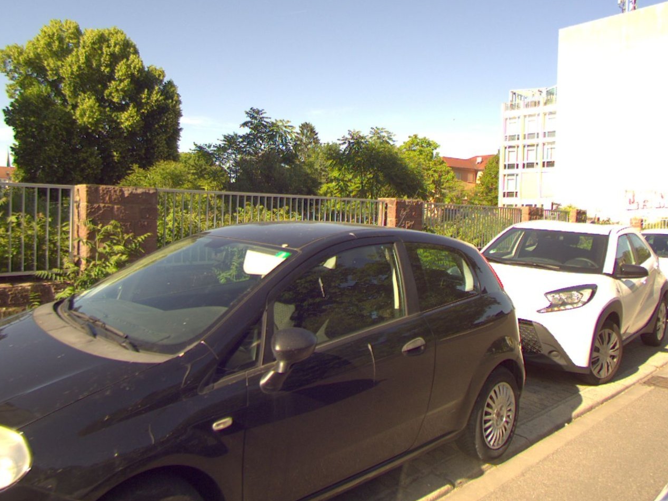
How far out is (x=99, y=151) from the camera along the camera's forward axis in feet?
160

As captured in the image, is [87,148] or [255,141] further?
[87,148]

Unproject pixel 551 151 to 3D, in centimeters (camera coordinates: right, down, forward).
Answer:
(2663, -1191, 6849)

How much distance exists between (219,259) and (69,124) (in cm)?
4841

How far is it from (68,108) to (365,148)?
3283cm

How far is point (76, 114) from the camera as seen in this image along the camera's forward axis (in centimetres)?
4346

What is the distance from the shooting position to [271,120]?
24.8 metres

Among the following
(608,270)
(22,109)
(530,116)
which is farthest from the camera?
(530,116)

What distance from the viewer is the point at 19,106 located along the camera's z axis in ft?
144

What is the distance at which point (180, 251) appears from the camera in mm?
3134

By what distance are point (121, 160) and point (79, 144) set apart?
163 inches

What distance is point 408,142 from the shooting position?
251 feet

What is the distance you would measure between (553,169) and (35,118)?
193 ft

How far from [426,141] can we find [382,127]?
53.3 m

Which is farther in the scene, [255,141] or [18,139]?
[18,139]

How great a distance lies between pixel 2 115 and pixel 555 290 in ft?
171

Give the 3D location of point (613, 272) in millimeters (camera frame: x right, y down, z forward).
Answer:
(2829, 204, 5794)

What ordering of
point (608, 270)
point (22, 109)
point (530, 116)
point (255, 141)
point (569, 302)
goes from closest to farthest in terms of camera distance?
point (569, 302), point (608, 270), point (255, 141), point (22, 109), point (530, 116)

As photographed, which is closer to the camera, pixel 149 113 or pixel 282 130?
pixel 282 130

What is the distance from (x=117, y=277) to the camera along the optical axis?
3066mm

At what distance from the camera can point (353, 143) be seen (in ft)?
80.7

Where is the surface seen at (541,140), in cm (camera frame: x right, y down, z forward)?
(2567, -1341, 6895)

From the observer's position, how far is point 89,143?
4548 centimetres
